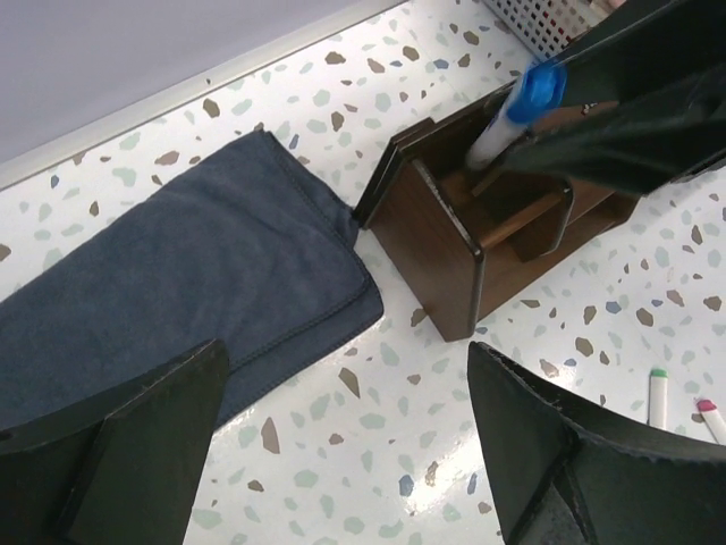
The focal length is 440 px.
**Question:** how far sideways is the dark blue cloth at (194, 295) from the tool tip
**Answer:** From here, 12.8 cm left.

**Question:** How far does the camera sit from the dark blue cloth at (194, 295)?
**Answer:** Somewhere near 34.5 cm.

